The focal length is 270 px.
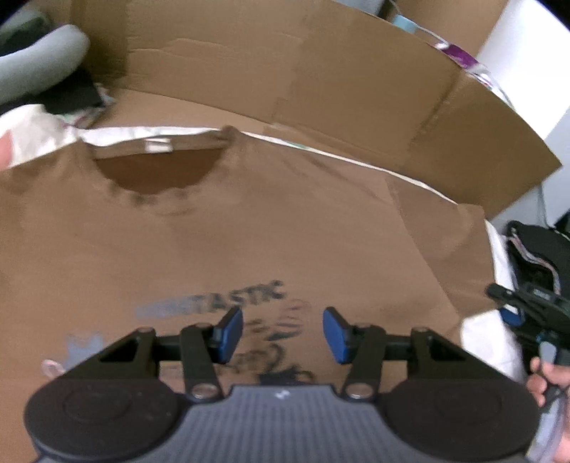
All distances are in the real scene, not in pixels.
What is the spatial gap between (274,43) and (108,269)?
1.017 feet

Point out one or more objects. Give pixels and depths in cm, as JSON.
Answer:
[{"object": "T-shirt", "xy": [249, 232], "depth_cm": 24.2}, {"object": "small white tag", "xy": [159, 145], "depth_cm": 24.6}]

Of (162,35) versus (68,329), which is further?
(162,35)

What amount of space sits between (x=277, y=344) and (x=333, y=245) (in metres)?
0.12

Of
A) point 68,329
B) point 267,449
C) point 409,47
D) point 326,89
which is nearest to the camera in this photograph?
point 267,449

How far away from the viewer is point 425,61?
21.8 centimetres

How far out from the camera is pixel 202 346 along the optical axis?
81 mm

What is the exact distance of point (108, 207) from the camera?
0.20 m

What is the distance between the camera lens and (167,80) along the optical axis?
324mm

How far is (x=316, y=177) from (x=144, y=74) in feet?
1.09

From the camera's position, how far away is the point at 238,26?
0.24 meters

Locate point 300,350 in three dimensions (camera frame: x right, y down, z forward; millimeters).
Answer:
(13, 85, 198)

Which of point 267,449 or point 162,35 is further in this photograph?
point 162,35

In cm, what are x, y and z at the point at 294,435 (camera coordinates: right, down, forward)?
(0.2, 3.8, 4.2)

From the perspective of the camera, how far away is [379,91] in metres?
0.27

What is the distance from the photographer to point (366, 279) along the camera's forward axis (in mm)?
252

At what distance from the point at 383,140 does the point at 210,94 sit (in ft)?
0.85

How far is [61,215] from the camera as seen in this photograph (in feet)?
0.57
